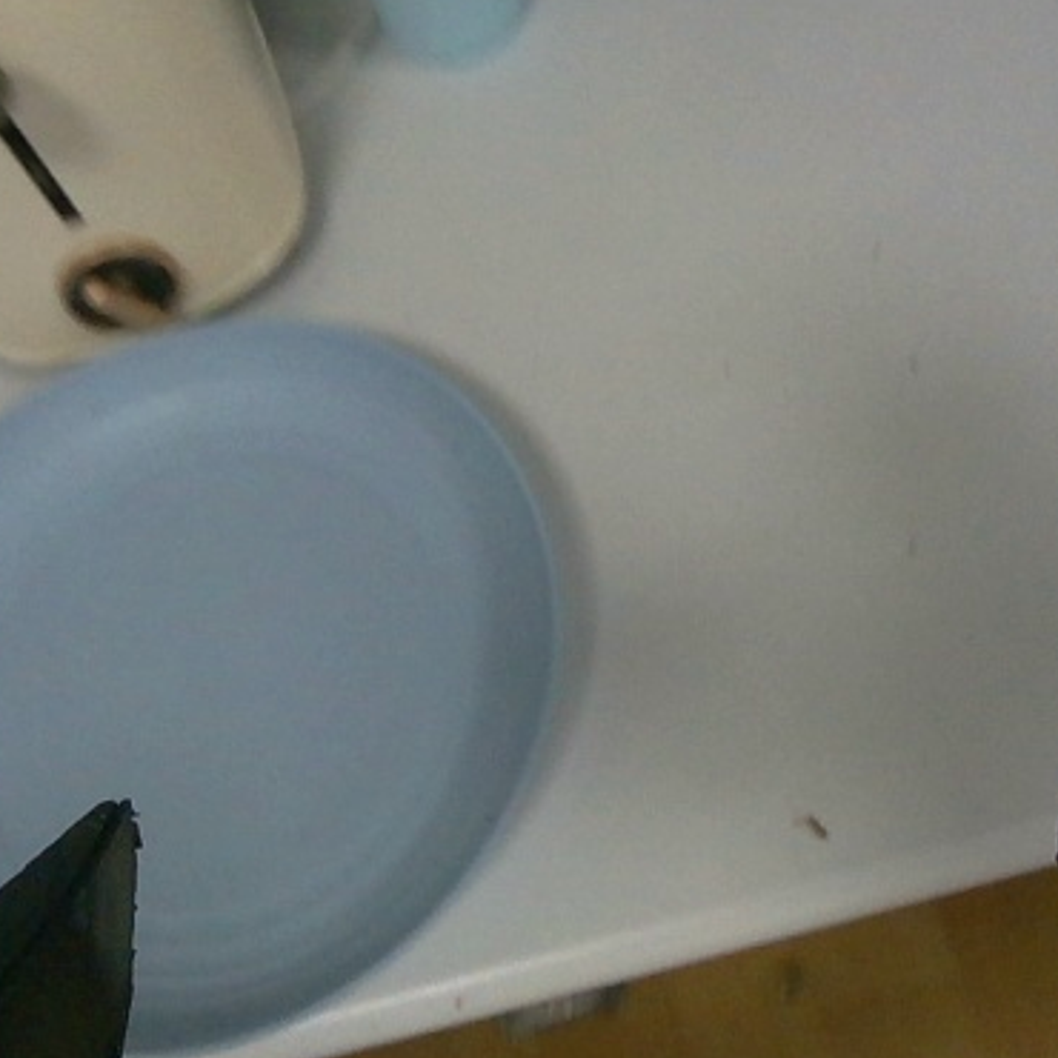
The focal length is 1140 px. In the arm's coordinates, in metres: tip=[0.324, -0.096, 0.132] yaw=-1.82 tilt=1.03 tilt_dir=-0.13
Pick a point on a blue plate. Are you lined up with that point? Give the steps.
Blue plate: at (204, 656)
Where the gripper would land if lowered vertically: (651, 1039)
Offset right in the image ~ -0.126 m
Offset up in the image ~ 0.107 m
Image right, in the arm's axes = (cos(yaw), sin(yaw)) = (cos(-1.82), sin(-1.82)) = (-0.247, -0.969)
Image up, in the arm's axes = (-sin(yaw), cos(yaw)) = (0.969, -0.247)
Move = offset right * image right + offset up * image up = -0.126 * (-0.247, -0.969) + 0.107 * (0.969, -0.247) = (0.135, 0.096) m
Goal = tip + move = (0.324, -0.096) + (0.135, 0.096) = (0.459, 0.000) m
Length of the move = sqrt(0.135**2 + 0.096**2) = 0.166 m
Lined up (within 0.02 m)? 0.166 >= 0.02, so no
